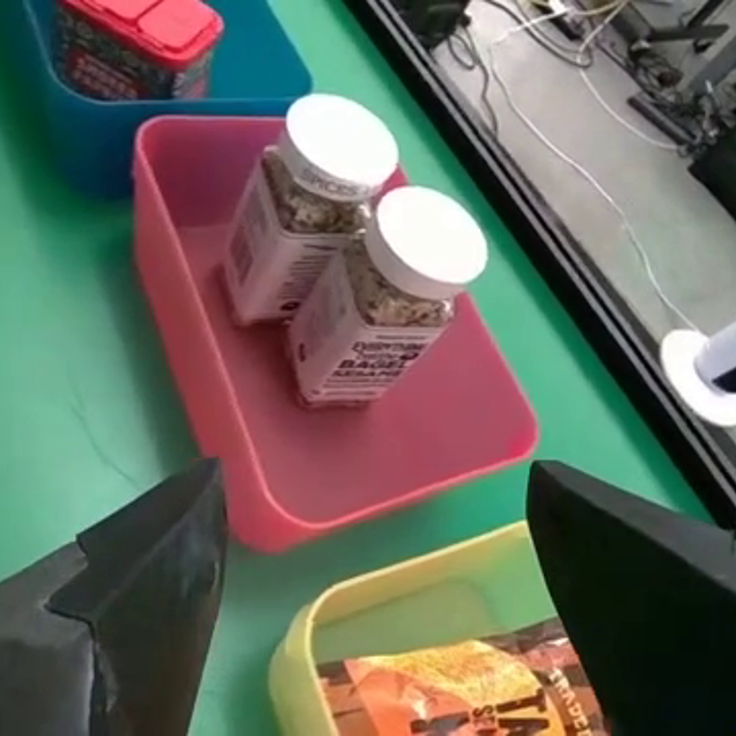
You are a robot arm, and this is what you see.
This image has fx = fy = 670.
Query: What's the fingertip-to-target distance if the target is the orange-brown foil packet?
Result: Approx. 174 millimetres.
Query: What's the fingertip-to-target distance if the target is the yellow bin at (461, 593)?
Result: Approx. 205 millimetres.
